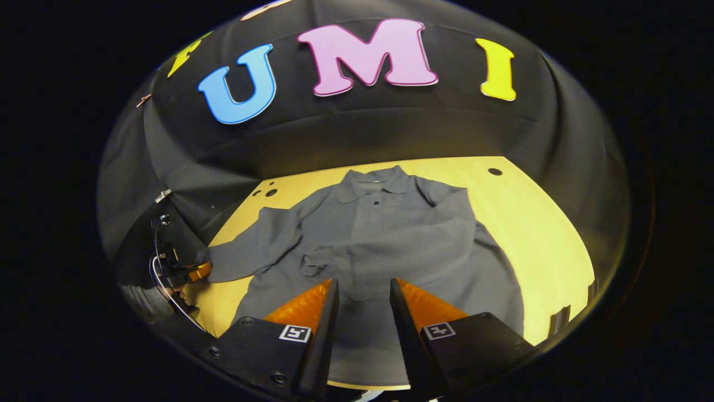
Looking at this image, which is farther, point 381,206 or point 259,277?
point 381,206

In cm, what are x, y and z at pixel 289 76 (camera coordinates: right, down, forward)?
(-19.6, -41.7, 35.3)

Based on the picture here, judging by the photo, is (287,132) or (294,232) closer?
(294,232)

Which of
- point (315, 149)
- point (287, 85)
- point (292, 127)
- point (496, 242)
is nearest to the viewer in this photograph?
point (496, 242)

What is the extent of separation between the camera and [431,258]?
0.926 feet

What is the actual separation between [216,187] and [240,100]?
0.44 meters

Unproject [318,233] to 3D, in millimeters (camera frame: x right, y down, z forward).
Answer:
(-97, 77, 426)

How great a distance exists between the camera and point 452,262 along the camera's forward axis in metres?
0.26

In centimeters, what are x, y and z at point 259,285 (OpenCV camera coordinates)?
(-20.9, 19.3, 30.5)

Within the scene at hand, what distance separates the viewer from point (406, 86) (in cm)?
38.8

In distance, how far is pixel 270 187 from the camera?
70.4cm

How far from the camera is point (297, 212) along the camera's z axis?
503 millimetres

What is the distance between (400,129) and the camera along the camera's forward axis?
1.718 ft

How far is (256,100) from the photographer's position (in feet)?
1.30

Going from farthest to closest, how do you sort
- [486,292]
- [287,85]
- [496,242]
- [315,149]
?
[315,149] > [287,85] > [496,242] > [486,292]

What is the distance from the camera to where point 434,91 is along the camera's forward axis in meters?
0.39

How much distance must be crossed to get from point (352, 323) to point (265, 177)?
728 millimetres

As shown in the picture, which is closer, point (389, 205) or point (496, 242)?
point (496, 242)

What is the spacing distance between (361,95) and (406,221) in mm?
412

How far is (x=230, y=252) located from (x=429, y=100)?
77.6cm

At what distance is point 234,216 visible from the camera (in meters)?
0.59

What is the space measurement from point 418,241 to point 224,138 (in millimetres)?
748

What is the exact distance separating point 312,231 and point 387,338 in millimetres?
326
